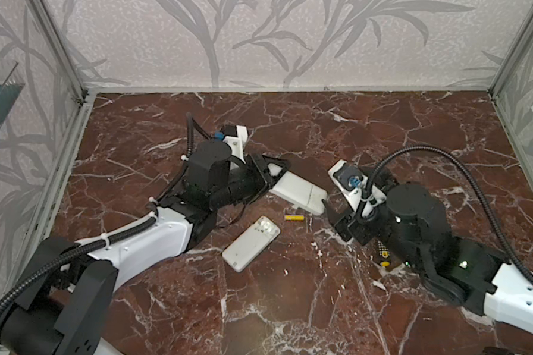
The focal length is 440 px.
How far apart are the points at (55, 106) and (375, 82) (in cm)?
89.4
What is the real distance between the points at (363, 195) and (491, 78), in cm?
85.5
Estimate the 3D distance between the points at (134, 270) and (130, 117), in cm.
71.3
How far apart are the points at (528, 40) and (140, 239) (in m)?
1.067
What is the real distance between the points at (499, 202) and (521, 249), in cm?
11.8
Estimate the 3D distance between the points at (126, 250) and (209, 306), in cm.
40.7
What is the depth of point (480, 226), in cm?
97.9
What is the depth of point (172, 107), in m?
1.222
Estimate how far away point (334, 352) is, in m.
0.815
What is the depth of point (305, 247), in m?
0.947
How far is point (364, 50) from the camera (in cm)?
119.5
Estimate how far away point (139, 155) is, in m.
1.113
